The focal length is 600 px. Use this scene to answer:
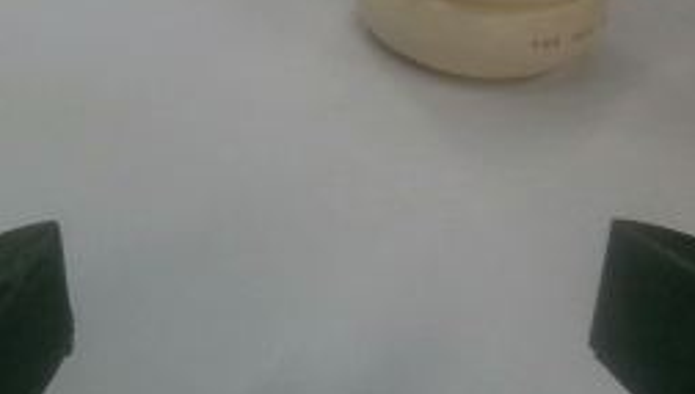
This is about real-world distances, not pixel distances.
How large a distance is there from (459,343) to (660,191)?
100 mm

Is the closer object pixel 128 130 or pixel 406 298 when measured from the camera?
pixel 406 298

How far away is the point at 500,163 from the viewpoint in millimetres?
216

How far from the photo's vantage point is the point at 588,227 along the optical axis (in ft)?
0.651

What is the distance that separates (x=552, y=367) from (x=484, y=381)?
2.0 centimetres

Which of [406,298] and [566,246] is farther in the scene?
[566,246]

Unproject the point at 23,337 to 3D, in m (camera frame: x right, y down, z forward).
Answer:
(-0.041, 0.018, 0.072)

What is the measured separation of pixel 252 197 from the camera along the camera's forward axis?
7.52 inches

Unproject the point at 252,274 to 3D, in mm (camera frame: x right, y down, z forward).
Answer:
(-28, 22, 170)

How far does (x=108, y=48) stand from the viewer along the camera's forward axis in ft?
0.790

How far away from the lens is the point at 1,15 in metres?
0.251

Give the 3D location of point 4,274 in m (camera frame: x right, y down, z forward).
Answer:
(-0.043, 0.010, 0.070)

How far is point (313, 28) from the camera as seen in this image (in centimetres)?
26.7

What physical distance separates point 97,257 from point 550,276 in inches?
5.20

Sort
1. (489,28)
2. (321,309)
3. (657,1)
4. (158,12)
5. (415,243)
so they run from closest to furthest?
(321,309) → (415,243) → (489,28) → (158,12) → (657,1)

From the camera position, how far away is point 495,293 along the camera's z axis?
0.176 m

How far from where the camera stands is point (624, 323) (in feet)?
0.304

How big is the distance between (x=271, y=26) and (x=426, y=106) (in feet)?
0.267

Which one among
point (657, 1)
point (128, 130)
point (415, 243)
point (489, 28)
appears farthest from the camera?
point (657, 1)

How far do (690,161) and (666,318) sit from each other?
0.165 metres

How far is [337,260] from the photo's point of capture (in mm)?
177

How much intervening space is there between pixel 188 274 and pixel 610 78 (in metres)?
0.193

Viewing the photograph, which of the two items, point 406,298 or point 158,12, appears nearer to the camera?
point 406,298
